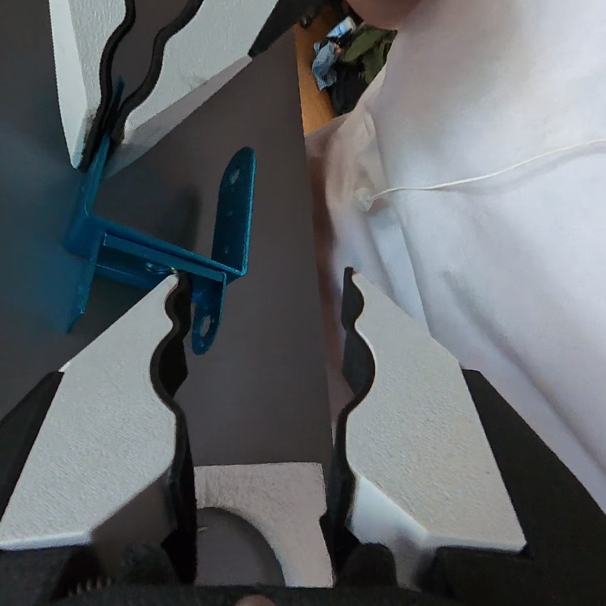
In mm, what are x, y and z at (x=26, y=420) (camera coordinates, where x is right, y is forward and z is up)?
(-51, 77, -22)

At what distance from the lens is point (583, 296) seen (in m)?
0.195

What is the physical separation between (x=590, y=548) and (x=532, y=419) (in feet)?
0.558

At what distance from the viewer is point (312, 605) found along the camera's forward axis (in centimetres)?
5.1

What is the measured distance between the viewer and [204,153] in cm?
20.2

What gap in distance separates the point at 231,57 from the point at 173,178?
6.3 centimetres

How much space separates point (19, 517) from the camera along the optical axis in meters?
0.061

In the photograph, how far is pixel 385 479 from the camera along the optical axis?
0.071 m

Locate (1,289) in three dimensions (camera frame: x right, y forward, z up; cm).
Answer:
(-8.9, 12.2, 0.4)

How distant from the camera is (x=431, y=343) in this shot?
0.102m

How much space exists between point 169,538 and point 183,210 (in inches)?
4.87

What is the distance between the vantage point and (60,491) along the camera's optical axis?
2.57 inches

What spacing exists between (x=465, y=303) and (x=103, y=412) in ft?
0.625

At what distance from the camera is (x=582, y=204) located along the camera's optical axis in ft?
0.652

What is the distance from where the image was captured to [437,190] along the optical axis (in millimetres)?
239

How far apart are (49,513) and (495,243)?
211 mm

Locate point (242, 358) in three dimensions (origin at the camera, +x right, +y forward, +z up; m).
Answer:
(-0.027, 0.187, -0.024)

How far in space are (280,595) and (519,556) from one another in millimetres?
34
